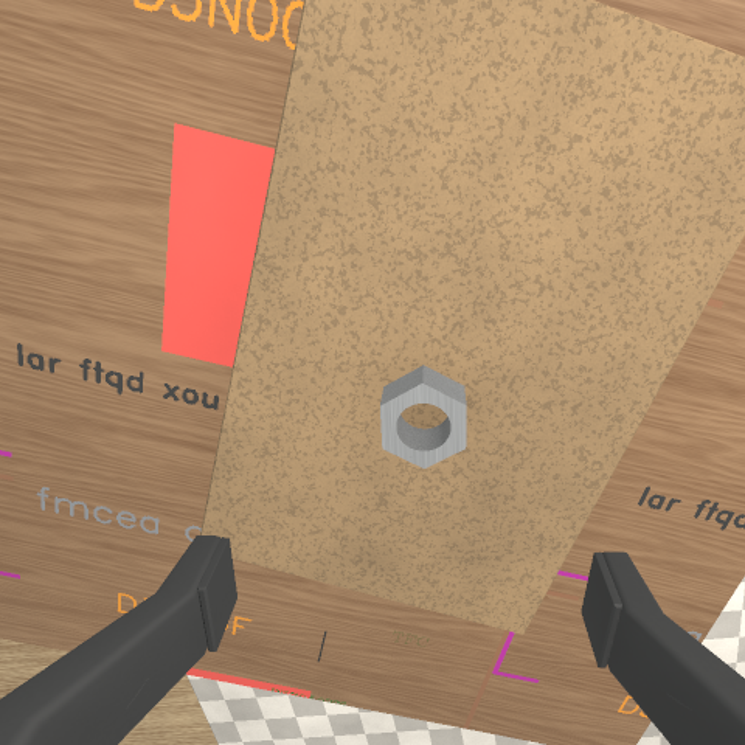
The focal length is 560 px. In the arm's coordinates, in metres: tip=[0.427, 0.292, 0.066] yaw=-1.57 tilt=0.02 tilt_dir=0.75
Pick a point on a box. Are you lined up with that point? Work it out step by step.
Box: at (485, 267)
Going straight down, the gripper lands at: (420, 403)
Gap right in the picture ~ 0.022 m
Gap up in the picture ~ 0.047 m
Picture right, in the arm's axes = (cos(yaw), sin(yaw)) = (cos(-1.57), sin(-1.57)) = (0.001, -1.000)
Picture up, in the arm's axes = (-sin(yaw), cos(yaw)) = (1.000, 0.001)
Move = gap right * picture right + gap up * picture up = 0.022 * (0.001, -1.000) + 0.047 * (1.000, 0.001) = (0.047, -0.022) m
New position = tip + move = (0.427, 0.292) + (0.047, -0.022) = (0.474, 0.270) m
Distance to move = sqrt(0.047**2 + (-0.022)**2) = 0.052 m
Lined up (within 0.02 m)? 0.052 >= 0.02, so no
